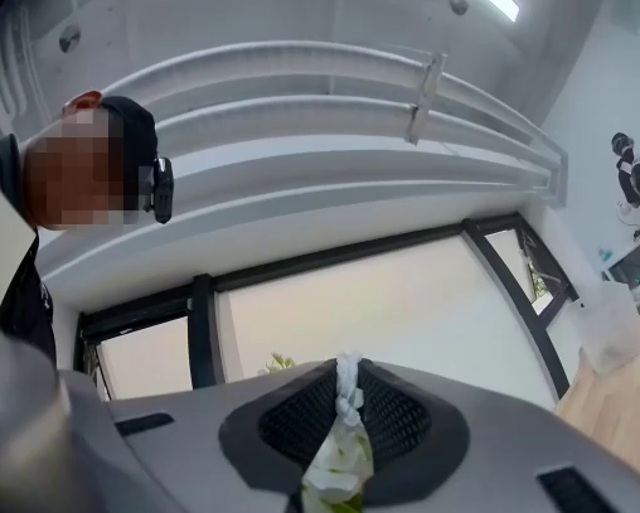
Between the point at (451, 236) and the point at (272, 248), which is further from where the shot was taken?
Answer:
point at (451, 236)
Would you say the point at (382, 131) or the point at (483, 195) is farther from the camera?
Answer:
point at (483, 195)
Guess how far the point at (339, 206) is from the lens. [mm] Roughly is fine.
Answer:
738
